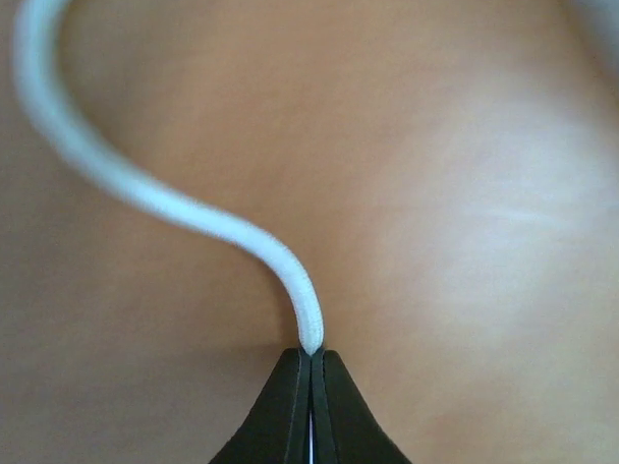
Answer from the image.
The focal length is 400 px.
Operator: What is the distance between the camera and the surface at 258,114? Reply in plain English.
Robot: The surface at 258,114 appears at a camera distance of 0.083 m.
Operator: From where this photo was taken, how far away is the surface at 609,320? Reply in plain English.
Robot: Relative to the camera, the surface at 609,320 sits at a depth of 0.097 m.
Operator: Guess how far the surface at 200,11 is from the lens. Reply in plain English.
Robot: In this image, the depth of the surface at 200,11 is roughly 0.078 m.
